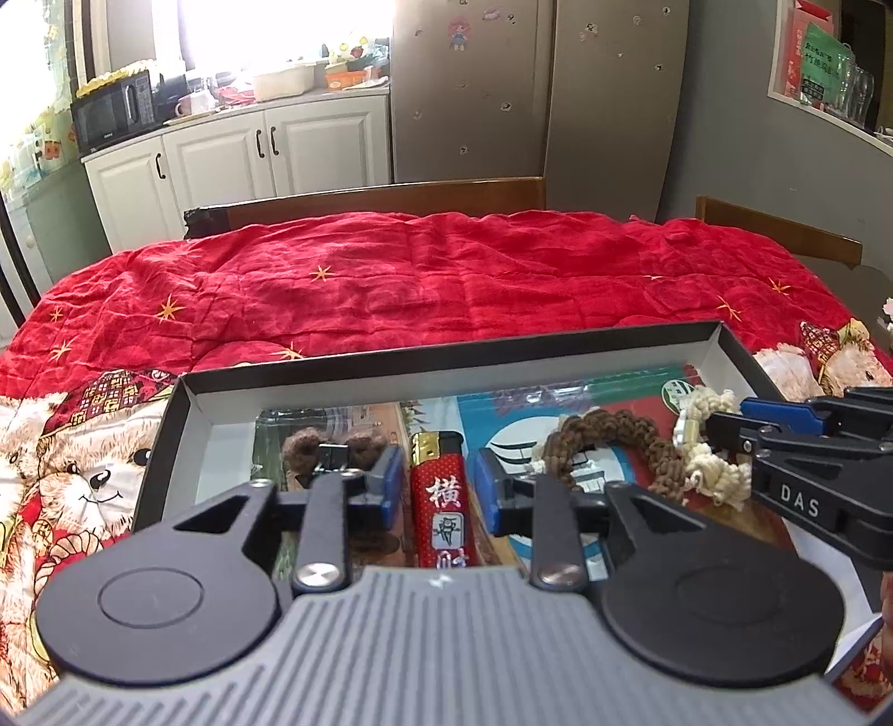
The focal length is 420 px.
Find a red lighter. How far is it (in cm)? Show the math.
Location: (441, 512)
Endpoints: (412, 503), (467, 496)
Apparent size = sqrt((467 - 412)^2 + (503 - 496)^2) = 55 px
Physical size ≈ 2.3 cm
Depth = focal length * physical size / apparent size = 420 * 2.3 / 55 = 17.6 cm
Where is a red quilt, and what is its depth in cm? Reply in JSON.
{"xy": [91, 366], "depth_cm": 23.6}
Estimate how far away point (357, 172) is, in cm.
143.7
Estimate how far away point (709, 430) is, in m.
0.18
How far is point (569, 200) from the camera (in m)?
1.22
